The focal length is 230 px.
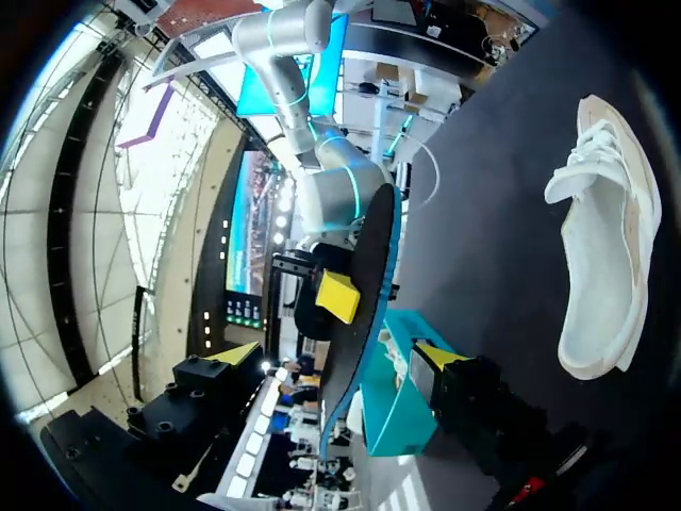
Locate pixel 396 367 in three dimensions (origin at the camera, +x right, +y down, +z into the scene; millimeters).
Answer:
(152, 279, 529)

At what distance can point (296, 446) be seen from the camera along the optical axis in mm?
4301

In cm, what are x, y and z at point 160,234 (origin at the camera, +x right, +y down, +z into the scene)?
(-443.6, -65.5, 429.9)

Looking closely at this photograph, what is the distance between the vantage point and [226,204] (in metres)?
5.928

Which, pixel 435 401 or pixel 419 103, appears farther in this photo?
pixel 419 103

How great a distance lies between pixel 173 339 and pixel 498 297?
6.698m

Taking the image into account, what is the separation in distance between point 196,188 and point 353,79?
4.618 meters

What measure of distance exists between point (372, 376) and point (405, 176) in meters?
2.640

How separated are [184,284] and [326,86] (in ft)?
18.214

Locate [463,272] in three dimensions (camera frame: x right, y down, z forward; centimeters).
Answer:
(29.1, 2.6, 46.7)

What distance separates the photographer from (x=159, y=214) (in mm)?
4082

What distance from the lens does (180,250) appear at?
473.1 centimetres

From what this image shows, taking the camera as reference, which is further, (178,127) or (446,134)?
(178,127)

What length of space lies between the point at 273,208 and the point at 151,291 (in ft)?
13.883

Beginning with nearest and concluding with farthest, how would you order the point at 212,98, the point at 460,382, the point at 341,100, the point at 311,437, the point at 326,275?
the point at 460,382, the point at 326,275, the point at 341,100, the point at 212,98, the point at 311,437

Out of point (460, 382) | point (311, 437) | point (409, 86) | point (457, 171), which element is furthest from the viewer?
point (311, 437)

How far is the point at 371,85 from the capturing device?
2.493 m

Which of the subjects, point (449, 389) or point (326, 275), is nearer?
point (449, 389)

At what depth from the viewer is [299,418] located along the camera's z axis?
4867mm

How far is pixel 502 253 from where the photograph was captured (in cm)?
33.1

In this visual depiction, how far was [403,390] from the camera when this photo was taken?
364 millimetres

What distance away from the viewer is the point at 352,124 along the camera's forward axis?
3.982 m

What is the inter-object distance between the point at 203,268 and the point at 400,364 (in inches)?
254.36
